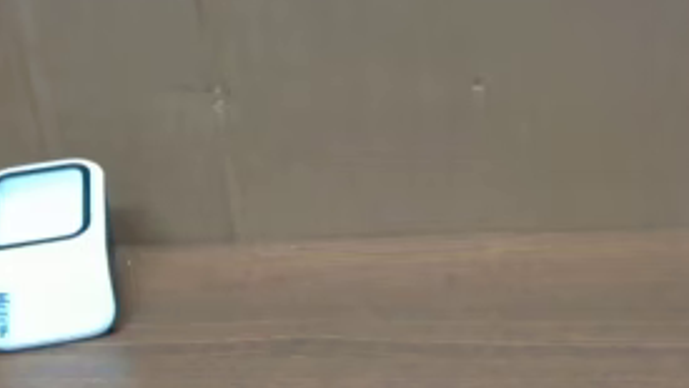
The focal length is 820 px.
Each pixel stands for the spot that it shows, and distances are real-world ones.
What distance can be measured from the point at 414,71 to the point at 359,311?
181 millimetres

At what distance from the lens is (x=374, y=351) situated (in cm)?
48.4

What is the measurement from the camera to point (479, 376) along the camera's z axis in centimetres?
45.0

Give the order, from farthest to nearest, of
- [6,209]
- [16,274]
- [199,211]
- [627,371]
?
[199,211] → [6,209] → [16,274] → [627,371]

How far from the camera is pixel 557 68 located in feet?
1.910

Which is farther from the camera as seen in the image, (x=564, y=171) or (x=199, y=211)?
(x=199, y=211)

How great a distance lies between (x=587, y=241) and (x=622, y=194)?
0.043 meters

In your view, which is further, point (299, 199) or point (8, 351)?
point (299, 199)

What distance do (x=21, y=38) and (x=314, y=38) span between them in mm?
227

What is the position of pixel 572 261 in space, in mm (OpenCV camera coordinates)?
(159, 48, 577)

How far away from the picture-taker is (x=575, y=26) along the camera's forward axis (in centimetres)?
57.1

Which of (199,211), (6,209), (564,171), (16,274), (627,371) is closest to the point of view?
(627,371)

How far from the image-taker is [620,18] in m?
0.565

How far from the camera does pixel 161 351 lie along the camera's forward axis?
0.502 meters

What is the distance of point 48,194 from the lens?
21.74 inches

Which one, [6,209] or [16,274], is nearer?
[16,274]

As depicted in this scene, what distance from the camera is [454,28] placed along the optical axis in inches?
22.86

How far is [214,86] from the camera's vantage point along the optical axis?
616 millimetres

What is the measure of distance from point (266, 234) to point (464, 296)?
0.186 m

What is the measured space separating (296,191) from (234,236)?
0.221ft

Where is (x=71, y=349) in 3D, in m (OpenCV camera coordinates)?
(-0.177, 0.100, 0.510)

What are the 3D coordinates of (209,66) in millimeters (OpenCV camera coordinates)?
(-101, -94, 611)

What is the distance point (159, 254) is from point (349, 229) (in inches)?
6.04
